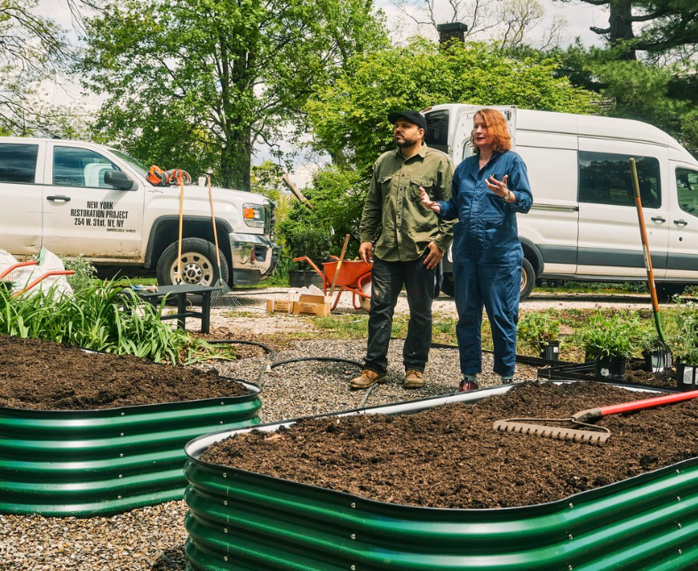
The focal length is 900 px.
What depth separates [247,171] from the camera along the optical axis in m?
27.5

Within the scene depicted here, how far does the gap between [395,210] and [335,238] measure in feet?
41.5

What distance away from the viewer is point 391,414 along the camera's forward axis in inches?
150

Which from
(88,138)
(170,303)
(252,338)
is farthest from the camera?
(88,138)

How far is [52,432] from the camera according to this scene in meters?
3.54

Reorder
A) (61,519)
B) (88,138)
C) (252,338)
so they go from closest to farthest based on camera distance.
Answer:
(61,519)
(252,338)
(88,138)

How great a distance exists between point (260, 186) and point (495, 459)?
27.3 meters

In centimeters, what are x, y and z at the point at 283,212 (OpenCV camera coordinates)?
(-197, -220, 2721)

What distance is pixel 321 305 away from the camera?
36.4 ft

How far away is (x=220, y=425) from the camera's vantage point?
3.94m

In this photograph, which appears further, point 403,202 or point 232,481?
point 403,202

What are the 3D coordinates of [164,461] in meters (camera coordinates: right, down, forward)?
(-0.77, 0.73, 3.75)

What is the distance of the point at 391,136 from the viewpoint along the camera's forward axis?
617 inches

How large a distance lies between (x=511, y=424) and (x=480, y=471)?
2.36 feet

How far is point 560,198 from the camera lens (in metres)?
12.7

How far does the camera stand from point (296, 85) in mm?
27369

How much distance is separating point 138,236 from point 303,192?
10.4 m

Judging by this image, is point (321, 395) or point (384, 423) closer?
point (384, 423)

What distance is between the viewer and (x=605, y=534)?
259 cm

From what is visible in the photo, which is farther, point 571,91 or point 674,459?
point 571,91

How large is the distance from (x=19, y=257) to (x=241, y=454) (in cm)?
891

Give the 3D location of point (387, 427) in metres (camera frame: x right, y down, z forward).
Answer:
(0.15, 0.55, 3.48)

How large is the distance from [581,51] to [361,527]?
2044 cm
